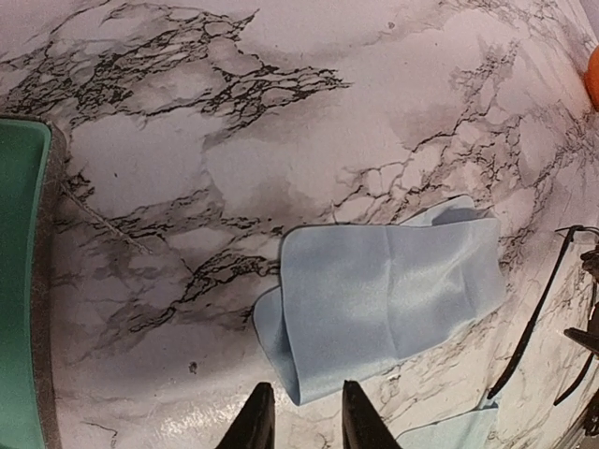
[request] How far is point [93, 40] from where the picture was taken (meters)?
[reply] 0.100
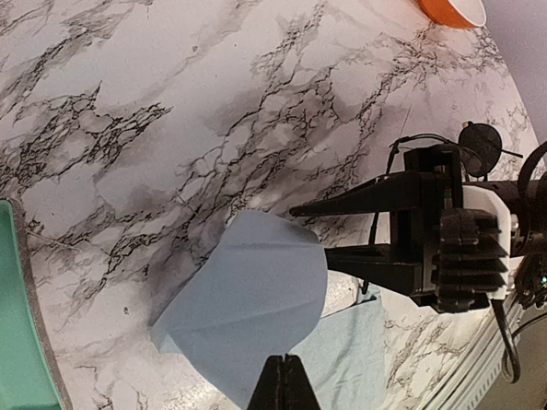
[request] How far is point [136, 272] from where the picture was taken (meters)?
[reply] 0.193
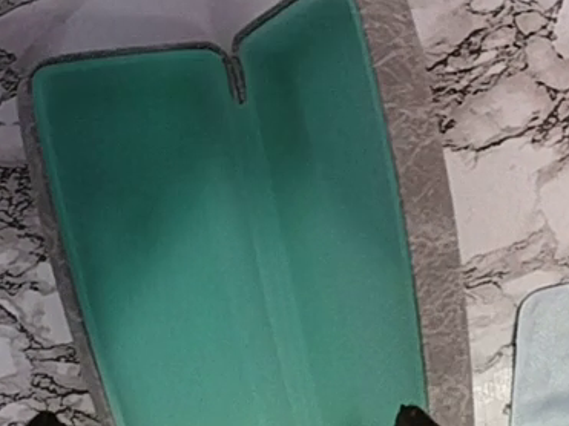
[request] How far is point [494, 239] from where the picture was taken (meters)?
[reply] 0.178
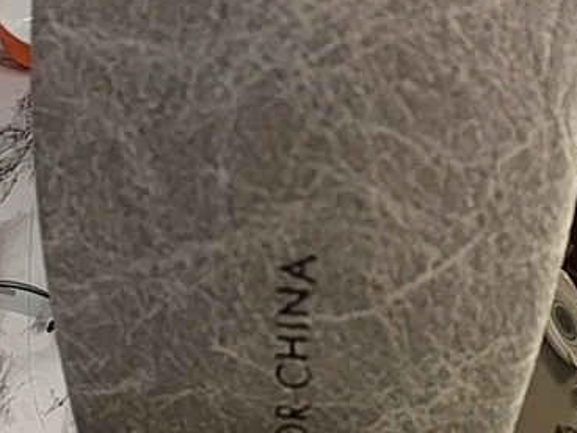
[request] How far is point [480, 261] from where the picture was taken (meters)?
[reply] 0.059
